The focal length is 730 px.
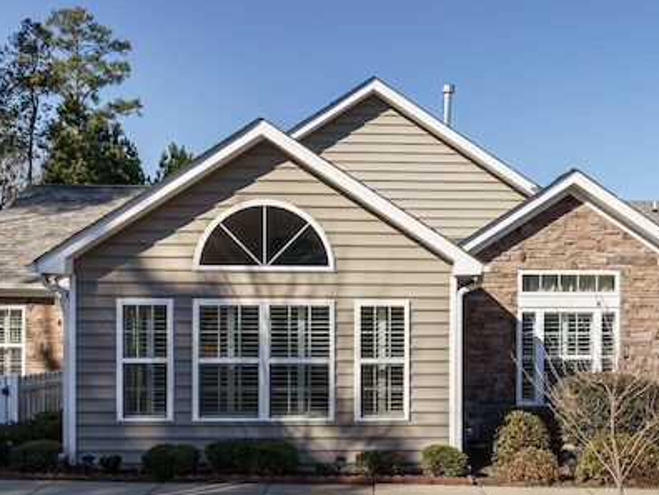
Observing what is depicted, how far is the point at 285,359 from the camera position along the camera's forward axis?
1058cm

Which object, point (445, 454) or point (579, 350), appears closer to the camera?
point (445, 454)

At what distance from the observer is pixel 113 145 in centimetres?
3550

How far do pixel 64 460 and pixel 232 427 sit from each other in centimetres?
244

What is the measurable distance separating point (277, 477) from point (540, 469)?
3643 mm

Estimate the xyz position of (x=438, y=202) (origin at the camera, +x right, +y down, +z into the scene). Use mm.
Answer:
(2242, -914, 15047)

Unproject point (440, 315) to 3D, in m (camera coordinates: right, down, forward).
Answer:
(1.62, 1.00, 10.61)

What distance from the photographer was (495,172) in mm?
15013

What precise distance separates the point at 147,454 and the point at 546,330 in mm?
6771

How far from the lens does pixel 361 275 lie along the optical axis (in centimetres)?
1065

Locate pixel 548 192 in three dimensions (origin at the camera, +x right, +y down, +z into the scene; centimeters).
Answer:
(368, -92, 1225)

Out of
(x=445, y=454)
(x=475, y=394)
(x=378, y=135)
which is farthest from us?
(x=378, y=135)

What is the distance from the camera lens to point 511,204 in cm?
1493

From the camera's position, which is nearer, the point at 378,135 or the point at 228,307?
the point at 228,307

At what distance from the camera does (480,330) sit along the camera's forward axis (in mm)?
12251

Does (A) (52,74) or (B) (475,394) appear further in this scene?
(A) (52,74)

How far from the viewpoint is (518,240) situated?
1250cm

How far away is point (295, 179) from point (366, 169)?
4638 millimetres

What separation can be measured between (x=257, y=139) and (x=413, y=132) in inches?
215

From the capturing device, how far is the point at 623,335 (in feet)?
39.9

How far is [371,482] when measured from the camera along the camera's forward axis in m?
9.87

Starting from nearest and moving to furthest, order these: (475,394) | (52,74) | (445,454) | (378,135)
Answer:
(445,454) → (475,394) → (378,135) → (52,74)

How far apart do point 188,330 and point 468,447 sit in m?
4.92
